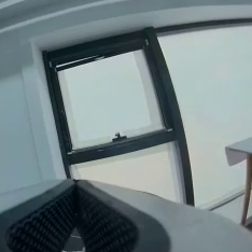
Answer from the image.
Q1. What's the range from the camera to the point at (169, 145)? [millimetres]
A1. 1418 millimetres

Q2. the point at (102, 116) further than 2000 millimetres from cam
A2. No

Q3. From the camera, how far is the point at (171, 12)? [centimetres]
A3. 110.1 centimetres

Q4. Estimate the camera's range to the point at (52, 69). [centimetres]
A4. 114.8 centimetres

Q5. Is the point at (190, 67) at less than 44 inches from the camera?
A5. No

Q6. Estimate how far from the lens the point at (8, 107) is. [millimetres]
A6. 857 millimetres

